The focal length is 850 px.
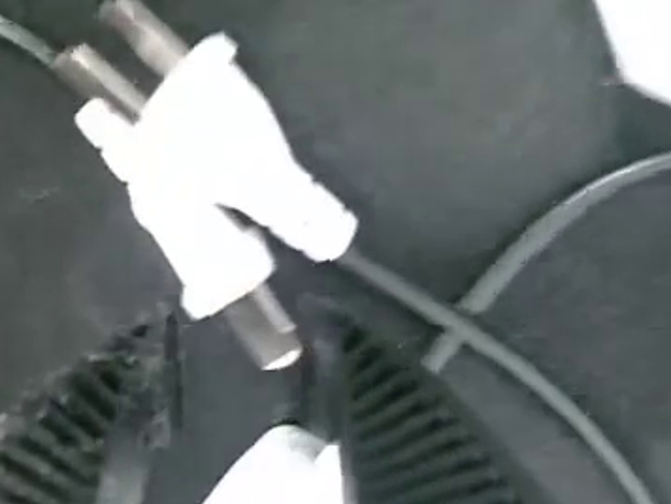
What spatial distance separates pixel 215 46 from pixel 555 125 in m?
0.059

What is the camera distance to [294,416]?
177mm

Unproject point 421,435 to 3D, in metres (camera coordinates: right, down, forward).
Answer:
(0.010, 0.021, 0.103)

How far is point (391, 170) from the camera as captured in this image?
15.2cm

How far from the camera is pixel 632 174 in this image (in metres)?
0.155

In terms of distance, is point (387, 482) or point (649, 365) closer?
point (387, 482)

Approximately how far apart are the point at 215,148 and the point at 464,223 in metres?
0.048

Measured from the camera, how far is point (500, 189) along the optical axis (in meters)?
0.155

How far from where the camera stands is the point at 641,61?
0.146m

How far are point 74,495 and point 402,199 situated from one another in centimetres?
8.3

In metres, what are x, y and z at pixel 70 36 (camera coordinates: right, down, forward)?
(-0.043, -0.035, 0.136)

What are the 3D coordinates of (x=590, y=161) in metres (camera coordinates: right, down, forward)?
(0.044, -0.016, 0.154)

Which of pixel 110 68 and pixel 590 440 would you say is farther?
pixel 590 440

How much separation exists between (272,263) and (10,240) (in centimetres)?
4.9

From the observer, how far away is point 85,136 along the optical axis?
0.474 feet

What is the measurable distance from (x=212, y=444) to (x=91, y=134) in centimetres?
7.3

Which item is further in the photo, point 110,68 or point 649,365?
point 649,365

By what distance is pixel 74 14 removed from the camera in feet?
0.442

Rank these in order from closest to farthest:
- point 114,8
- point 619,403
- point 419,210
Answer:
point 114,8, point 419,210, point 619,403

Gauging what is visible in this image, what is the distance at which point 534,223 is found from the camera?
0.159m

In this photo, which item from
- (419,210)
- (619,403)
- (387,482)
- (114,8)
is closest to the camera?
(387,482)

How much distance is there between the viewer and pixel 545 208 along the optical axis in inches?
6.21
